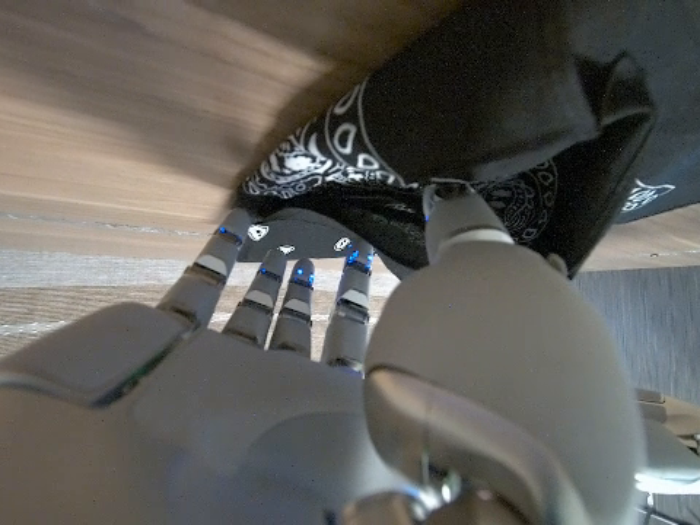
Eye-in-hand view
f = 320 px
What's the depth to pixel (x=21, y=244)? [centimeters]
around 39.3 cm
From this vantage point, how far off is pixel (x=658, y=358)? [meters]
around 1.511 m
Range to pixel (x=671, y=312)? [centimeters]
around 149.1 cm
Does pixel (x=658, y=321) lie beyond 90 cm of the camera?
yes
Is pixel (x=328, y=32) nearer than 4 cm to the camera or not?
no
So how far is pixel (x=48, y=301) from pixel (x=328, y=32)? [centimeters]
around 57.7 cm
